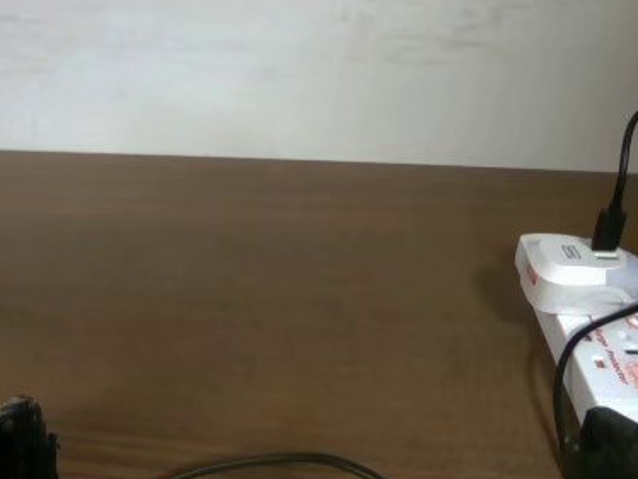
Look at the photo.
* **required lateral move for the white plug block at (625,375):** right
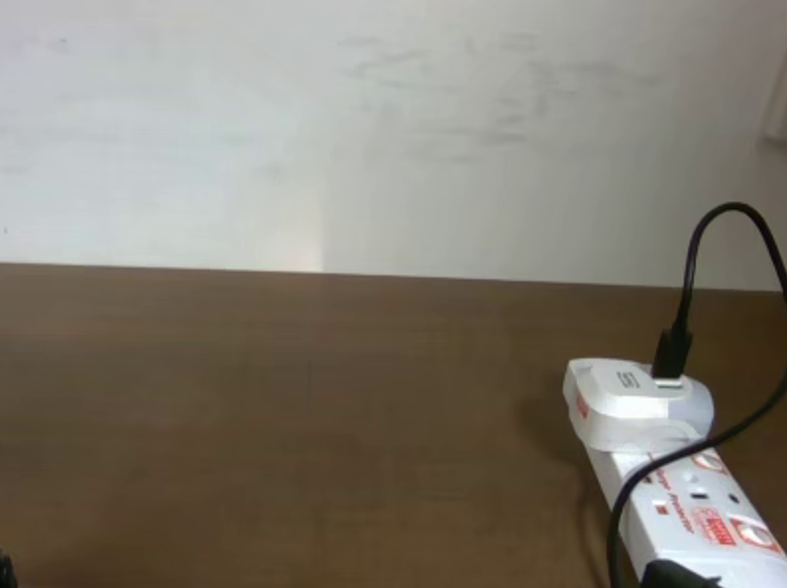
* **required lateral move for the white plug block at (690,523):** right
